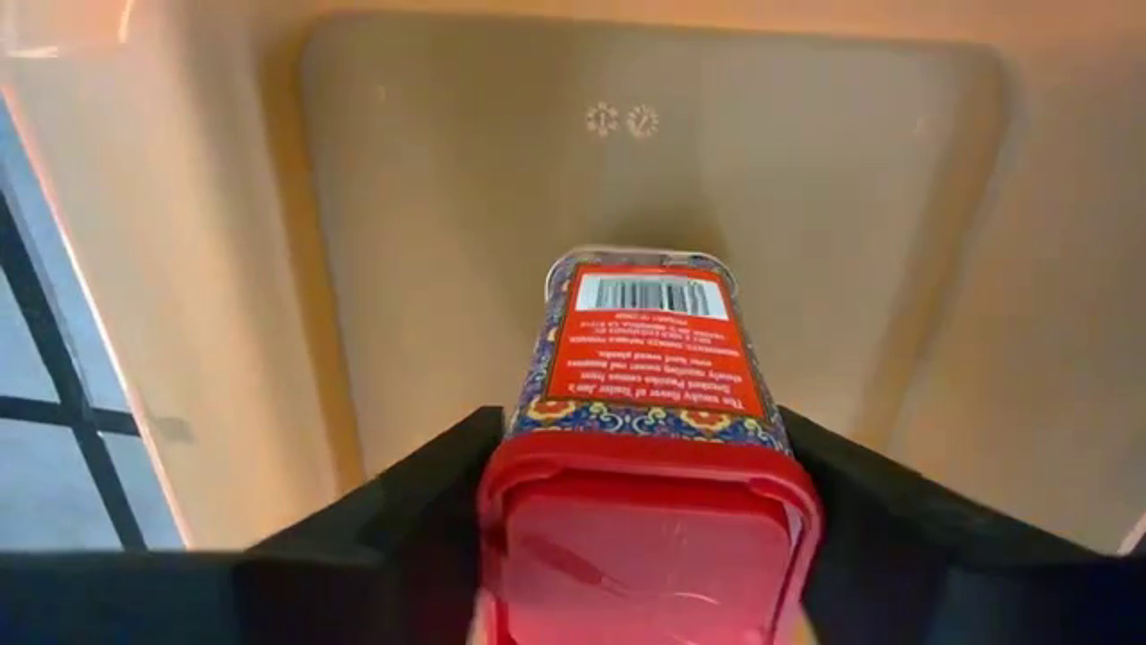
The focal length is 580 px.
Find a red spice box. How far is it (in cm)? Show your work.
Position in the image: (650, 504)
Edges: (502, 446), (788, 446)
Size in the image = 788 - 502 = 286 px
True size: about 4.0 cm
Depth = focal length * true size / size in the image = 580 * 4.0 / 286 = 8.1 cm
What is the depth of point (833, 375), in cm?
15.6
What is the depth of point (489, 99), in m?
0.130
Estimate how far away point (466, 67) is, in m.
0.127
